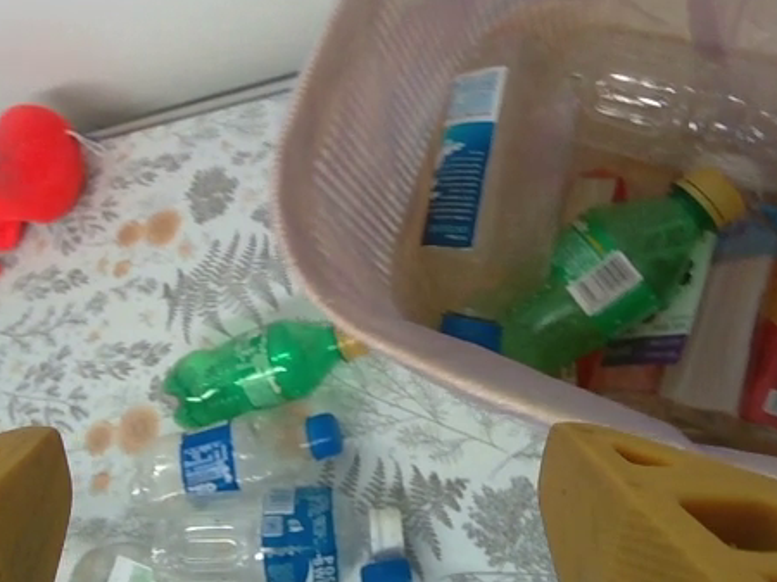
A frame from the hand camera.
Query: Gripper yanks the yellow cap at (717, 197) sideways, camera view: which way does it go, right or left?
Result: Left
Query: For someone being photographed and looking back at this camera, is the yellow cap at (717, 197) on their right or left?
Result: Left
